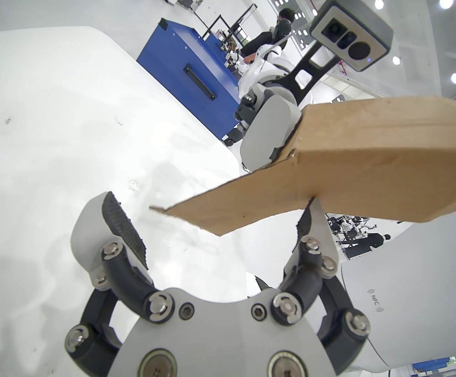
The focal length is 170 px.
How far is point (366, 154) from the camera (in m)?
0.08
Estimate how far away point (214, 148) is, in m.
0.59
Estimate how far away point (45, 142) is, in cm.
20.3
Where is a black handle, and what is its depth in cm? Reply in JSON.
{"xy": [187, 68], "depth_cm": 55.2}
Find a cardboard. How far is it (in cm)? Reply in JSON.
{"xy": [382, 157], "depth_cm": 7.6}
